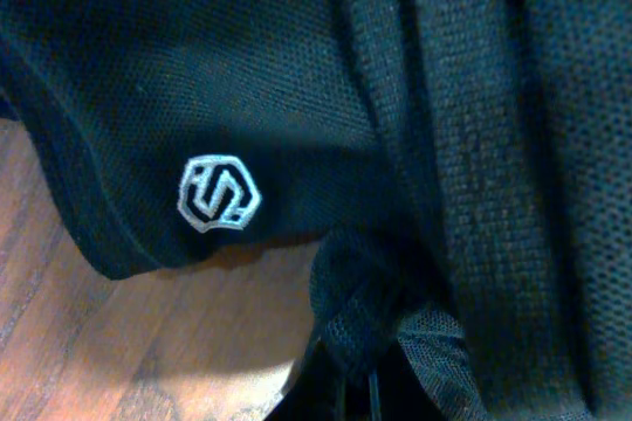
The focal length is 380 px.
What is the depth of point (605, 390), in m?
0.056
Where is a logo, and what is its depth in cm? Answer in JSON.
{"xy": [218, 194], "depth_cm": 7.8}
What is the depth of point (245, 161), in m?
0.078
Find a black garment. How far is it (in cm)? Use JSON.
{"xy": [499, 132], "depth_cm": 5.5}
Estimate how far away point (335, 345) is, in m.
0.071
